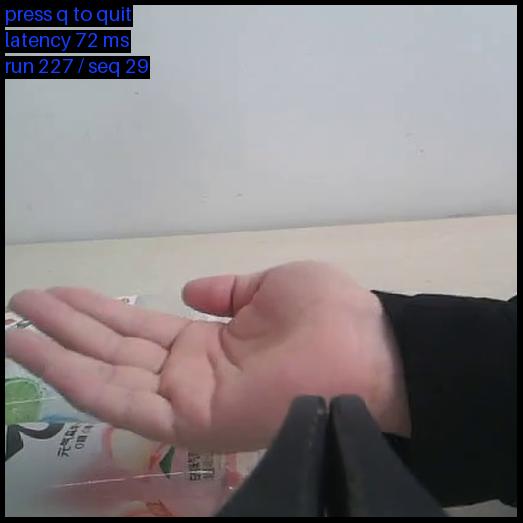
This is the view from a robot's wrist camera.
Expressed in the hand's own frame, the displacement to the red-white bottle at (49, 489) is 0.14 meters left, 0.14 meters down and 0.15 meters forward.
